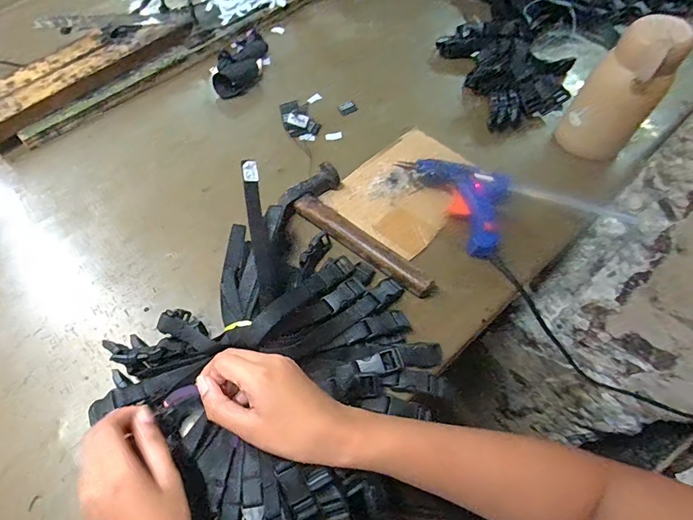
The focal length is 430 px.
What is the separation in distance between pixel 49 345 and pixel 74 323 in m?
0.031

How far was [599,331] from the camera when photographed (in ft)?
1.655

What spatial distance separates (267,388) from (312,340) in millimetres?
90

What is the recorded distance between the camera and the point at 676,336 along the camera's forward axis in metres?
0.443

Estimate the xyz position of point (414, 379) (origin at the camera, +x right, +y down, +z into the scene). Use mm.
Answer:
(58, 110, 394)

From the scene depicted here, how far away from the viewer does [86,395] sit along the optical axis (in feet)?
1.170

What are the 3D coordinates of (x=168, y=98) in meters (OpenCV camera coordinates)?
(-0.250, -0.222, 0.579)

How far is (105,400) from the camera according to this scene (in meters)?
0.334

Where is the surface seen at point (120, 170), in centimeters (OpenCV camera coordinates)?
(-27.9, -10.9, 49.8)

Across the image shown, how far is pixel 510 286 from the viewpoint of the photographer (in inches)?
18.37

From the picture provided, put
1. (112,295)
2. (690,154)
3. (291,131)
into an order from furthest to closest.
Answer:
(291,131), (112,295), (690,154)

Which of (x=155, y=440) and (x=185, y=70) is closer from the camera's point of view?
(x=155, y=440)

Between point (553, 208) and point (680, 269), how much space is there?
13.0cm

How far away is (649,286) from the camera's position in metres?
0.433

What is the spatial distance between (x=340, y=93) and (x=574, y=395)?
51.8 cm

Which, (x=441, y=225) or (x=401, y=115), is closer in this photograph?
(x=441, y=225)

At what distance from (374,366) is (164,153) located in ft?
1.218

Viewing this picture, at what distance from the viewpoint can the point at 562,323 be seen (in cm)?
54.3

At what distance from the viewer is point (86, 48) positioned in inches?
21.99

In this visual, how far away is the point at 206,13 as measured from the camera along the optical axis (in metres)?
0.666

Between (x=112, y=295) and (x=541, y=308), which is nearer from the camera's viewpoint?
(x=112, y=295)

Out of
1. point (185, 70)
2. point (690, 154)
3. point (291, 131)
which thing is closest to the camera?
point (690, 154)

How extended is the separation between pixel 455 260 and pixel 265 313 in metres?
0.219
